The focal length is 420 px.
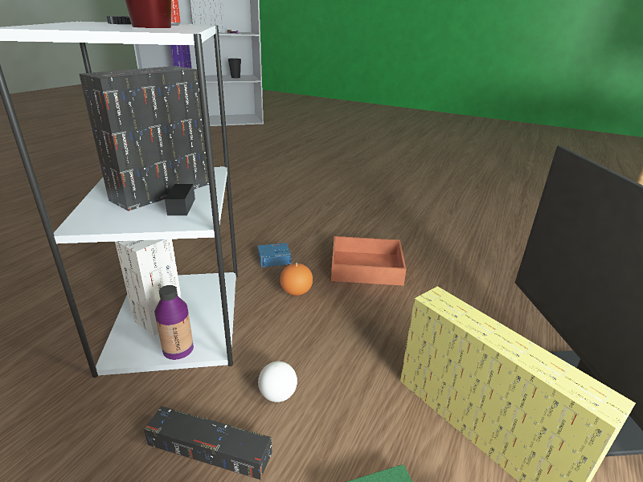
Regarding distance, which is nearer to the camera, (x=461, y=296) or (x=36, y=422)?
(x=36, y=422)

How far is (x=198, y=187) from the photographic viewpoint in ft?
2.628

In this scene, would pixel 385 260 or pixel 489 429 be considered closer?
pixel 489 429

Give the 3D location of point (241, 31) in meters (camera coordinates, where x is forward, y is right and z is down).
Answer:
(2.417, -0.463, -1.213)

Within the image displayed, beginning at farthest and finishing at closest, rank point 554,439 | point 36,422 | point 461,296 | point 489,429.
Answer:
1. point 461,296
2. point 36,422
3. point 489,429
4. point 554,439

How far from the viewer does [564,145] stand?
2.259m

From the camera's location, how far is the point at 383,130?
241.4cm

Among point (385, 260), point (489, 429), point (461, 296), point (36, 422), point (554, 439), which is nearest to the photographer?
point (554, 439)

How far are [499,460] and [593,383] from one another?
196 mm

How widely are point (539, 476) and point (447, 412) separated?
153 millimetres

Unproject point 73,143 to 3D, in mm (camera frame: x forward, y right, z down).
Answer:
(2006, -1192, -470)

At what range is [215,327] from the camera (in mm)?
866

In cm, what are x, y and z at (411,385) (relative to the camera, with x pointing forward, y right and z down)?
(74.8, 16.1, 25.9)

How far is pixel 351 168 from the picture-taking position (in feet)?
5.948

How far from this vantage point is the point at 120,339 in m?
0.826

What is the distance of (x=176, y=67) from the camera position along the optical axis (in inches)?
29.06

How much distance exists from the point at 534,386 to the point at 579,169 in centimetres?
39.7

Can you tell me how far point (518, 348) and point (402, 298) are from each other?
16.61 inches

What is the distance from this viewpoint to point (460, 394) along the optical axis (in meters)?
0.656

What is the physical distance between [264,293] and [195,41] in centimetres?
60.5

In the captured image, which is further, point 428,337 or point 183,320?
point 183,320

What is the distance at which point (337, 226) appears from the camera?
132.0 centimetres

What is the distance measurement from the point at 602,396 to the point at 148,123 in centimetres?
75.4
